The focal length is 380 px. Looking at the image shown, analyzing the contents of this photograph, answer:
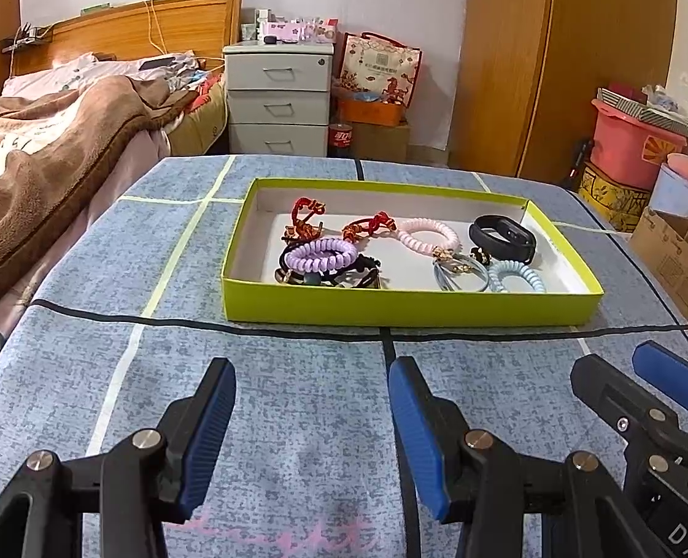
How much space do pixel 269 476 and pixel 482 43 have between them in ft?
5.264

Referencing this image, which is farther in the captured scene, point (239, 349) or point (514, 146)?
point (514, 146)

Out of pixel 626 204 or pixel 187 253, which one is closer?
pixel 187 253

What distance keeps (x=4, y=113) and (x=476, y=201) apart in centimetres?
171.9

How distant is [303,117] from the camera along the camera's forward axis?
51.34 inches

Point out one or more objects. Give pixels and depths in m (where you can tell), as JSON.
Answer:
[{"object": "shallow lime-green tray", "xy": [409, 307], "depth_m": 0.228}, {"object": "black wristband", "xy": [502, 233]}, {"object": "purple coil band", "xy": [320, 253]}, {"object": "pink coil band", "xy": [428, 235]}, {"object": "pale blue coil band", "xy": [519, 278]}]

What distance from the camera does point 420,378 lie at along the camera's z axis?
106 millimetres

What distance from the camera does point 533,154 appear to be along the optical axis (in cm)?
103.2

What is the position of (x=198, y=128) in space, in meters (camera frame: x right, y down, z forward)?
(-0.463, -0.488, 1.086)

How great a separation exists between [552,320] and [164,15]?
6.200 feet

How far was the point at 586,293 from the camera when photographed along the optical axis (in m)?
0.260

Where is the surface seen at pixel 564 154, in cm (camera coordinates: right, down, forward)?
(71.2, -38.6, 101.1)

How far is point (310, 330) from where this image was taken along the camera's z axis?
23.2 cm

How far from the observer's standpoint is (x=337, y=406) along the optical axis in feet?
0.630

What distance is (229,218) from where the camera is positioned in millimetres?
328

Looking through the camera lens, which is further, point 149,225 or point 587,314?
point 149,225

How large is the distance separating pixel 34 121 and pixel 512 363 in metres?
1.410

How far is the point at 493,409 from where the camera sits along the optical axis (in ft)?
0.645
